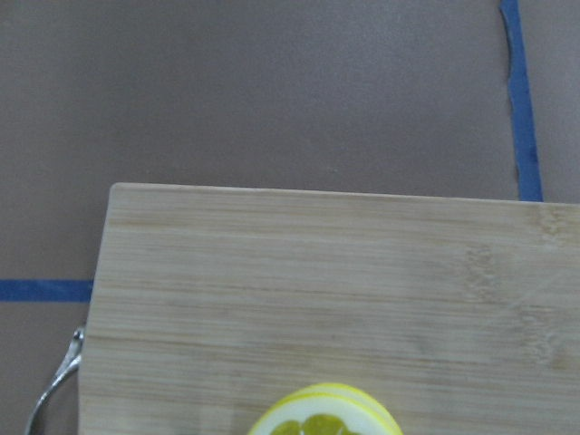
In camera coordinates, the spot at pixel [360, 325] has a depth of 6.5 in.
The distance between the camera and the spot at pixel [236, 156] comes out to 7.9 in.
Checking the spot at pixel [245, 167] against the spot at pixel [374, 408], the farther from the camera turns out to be the spot at pixel [245, 167].
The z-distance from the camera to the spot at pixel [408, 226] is 6.8 in.
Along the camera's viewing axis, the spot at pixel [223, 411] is 6.3 in out.
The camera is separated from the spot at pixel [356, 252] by 6.7 in.
